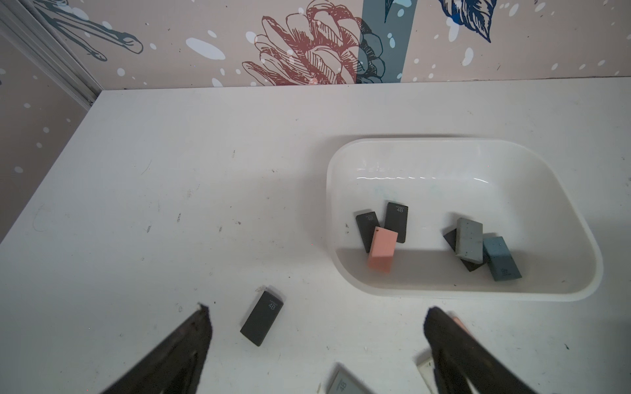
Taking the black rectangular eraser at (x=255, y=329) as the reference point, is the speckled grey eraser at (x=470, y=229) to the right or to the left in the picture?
Right.

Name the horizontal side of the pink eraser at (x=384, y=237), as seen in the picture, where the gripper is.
Left.

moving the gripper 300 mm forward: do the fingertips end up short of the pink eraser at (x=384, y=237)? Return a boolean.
False

